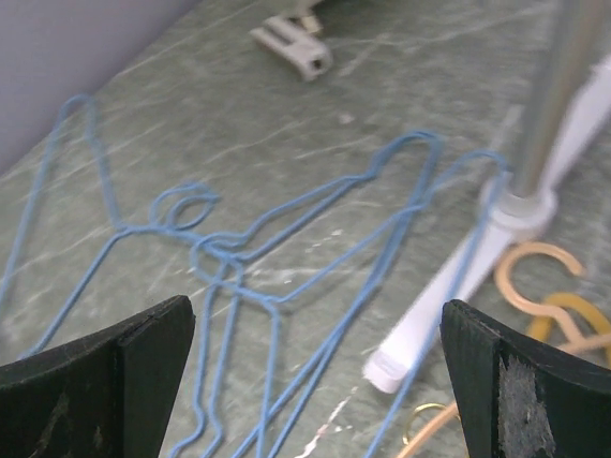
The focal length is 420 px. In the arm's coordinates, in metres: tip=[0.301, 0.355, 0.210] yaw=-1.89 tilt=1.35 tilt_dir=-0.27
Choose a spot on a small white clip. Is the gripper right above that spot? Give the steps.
Small white clip: at (285, 38)
Spot straight below the gripper: (380, 384)
Offset right in the picture ≈ -0.089 m
Offset up in the picture ≈ 0.388 m
Picture right, in the arm's axes = (cos(yaw), sin(yaw)) = (cos(-1.89), sin(-1.89)) = (-0.314, -0.949)
Picture up, in the arm's axes = (-sin(yaw), cos(yaw)) = (0.949, -0.314)
Move = offset right × picture right + offset up × picture up = -0.089 × (-0.314, -0.949) + 0.388 × (0.949, -0.314) = (0.396, -0.037) m
New position = tip + move = (0.301, 0.355) + (0.396, -0.037) = (0.697, 0.318) m
Length of the move = √(0.396² + (-0.037)²) = 0.398 m
Lined up (within 0.02 m)? 0.398 ≥ 0.02, so no
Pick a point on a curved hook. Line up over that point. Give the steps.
Curved hook: at (535, 247)
Spot straight below the gripper: (380, 384)
Offset right in the picture ≈ 0.130 m
Offset up in the picture ≈ 0.107 m
Picture right, in the arm's axes = (cos(yaw), sin(yaw)) = (cos(-1.89), sin(-1.89)) = (-0.314, -0.949)
Picture up, in the arm's axes = (-sin(yaw), cos(yaw)) = (0.949, -0.314)
Move = offset right × picture right + offset up × picture up = 0.130 × (-0.314, -0.949) + 0.107 × (0.949, -0.314) = (0.061, -0.157) m
New position = tip + move = (0.301, 0.355) + (0.061, -0.157) = (0.362, 0.198) m
Length of the move = √(0.061² + (-0.157)²) = 0.168 m
Lined up before moving (within 0.02 m)? 0.168 ≥ 0.02, so no
